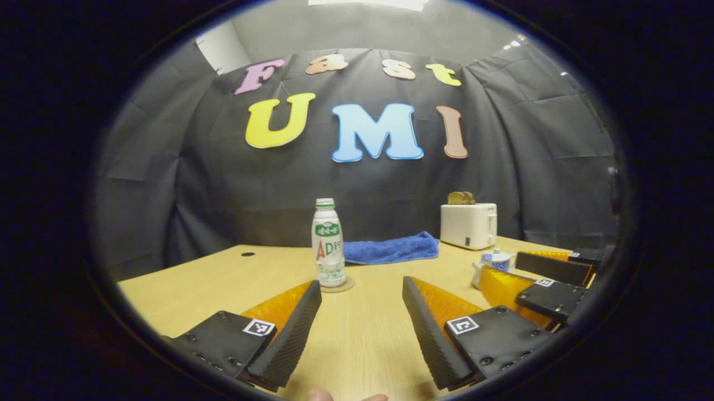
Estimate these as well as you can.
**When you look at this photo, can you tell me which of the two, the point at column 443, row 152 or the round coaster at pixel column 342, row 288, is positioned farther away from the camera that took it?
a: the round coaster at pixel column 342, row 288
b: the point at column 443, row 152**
b

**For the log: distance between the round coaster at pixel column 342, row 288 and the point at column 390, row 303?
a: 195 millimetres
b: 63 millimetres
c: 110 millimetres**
c

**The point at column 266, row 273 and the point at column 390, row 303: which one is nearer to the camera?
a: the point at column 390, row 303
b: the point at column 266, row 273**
a

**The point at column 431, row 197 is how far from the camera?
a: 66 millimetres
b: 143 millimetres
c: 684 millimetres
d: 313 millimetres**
c

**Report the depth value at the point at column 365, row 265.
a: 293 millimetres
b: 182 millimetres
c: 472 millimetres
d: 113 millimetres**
c

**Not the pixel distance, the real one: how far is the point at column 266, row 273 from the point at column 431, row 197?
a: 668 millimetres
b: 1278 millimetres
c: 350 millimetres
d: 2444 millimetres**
a

